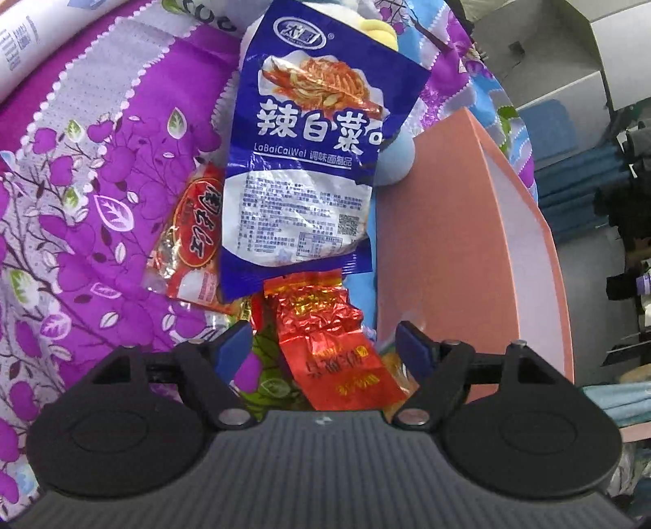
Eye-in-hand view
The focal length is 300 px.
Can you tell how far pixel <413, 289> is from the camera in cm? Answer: 22.2
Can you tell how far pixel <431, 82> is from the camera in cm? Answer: 44.9
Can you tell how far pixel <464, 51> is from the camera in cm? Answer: 43.4
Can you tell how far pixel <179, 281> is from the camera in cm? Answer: 14.8
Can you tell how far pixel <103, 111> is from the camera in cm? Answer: 13.8
